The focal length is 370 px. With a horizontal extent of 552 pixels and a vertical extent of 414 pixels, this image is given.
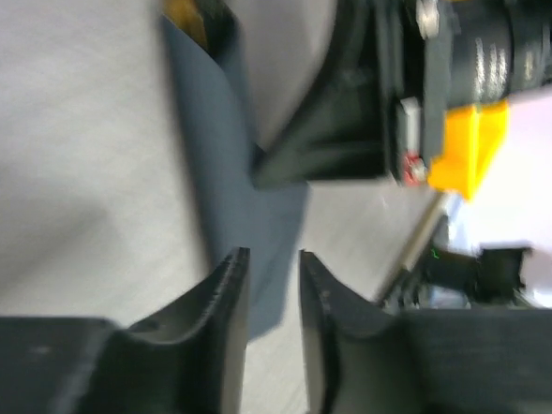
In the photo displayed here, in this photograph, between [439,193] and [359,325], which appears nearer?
[359,325]

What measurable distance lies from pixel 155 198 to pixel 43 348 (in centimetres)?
15.7

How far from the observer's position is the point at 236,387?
0.105m

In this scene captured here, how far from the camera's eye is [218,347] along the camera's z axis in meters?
0.073

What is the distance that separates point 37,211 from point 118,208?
0.033 meters

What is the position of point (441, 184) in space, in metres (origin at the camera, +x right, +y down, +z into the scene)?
(0.230, -0.031, 0.505)

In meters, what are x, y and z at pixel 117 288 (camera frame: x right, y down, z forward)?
(-0.075, 0.039, 0.173)

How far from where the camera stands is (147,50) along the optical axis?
0.555 feet

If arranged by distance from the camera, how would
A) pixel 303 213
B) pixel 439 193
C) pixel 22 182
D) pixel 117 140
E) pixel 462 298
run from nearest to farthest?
pixel 22 182, pixel 117 140, pixel 303 213, pixel 462 298, pixel 439 193

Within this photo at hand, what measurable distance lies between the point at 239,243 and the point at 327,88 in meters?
0.103

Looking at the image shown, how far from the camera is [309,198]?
29.0cm

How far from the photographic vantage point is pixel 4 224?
135mm

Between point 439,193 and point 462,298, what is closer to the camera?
point 462,298

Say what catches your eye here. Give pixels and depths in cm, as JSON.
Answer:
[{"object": "napkin", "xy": [219, 153], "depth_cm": 20.2}]

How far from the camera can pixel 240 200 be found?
0.219m

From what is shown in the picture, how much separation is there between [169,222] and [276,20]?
14.5cm

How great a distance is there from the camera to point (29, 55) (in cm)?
13.4

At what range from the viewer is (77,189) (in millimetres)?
153
